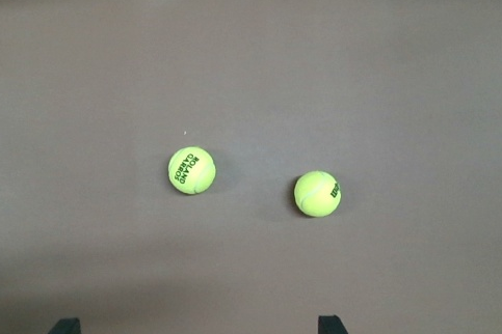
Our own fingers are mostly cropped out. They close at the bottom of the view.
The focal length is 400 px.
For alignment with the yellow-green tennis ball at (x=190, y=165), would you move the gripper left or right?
Left
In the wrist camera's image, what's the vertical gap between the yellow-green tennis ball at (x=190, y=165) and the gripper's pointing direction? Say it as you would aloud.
Up: three centimetres
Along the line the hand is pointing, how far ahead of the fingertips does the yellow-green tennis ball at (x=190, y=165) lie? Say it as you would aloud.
Forty-one centimetres
